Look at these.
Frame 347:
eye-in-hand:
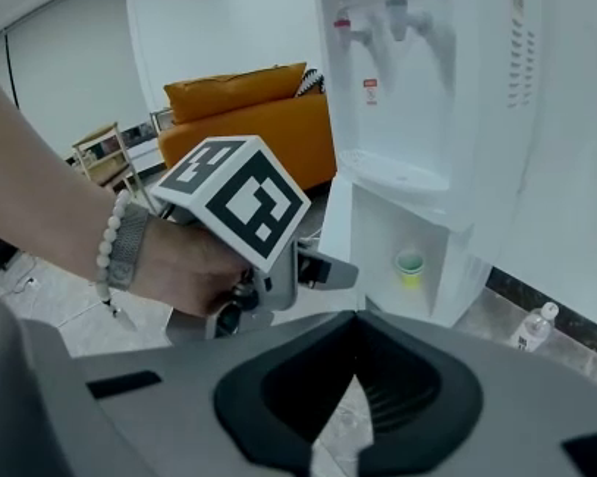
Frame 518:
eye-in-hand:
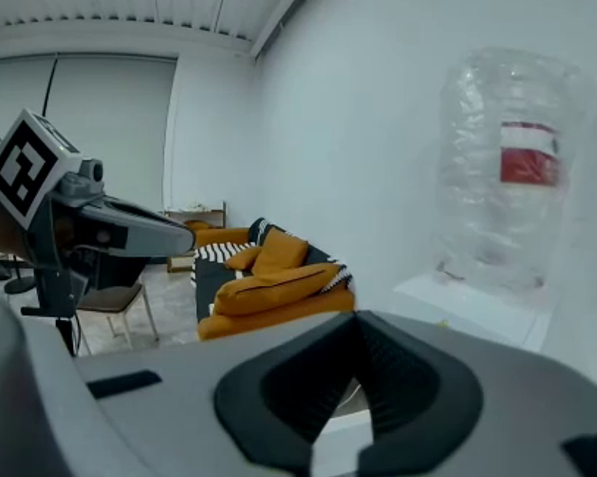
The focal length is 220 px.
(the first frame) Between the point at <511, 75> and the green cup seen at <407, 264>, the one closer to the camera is the point at <511, 75>.
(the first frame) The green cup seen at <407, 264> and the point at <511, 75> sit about 47.0 cm from each other.
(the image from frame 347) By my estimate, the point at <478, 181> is 19.9 cm from the camera.
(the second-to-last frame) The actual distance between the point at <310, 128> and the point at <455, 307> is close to 82.4 cm.
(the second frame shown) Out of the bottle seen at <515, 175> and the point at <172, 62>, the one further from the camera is the point at <172, 62>.
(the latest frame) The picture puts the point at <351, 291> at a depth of 107.7 cm.
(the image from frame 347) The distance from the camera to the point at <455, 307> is 40.3 cm.
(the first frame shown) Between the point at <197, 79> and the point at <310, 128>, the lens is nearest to the point at <197, 79>.
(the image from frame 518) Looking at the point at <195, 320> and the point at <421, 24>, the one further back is the point at <195, 320>.
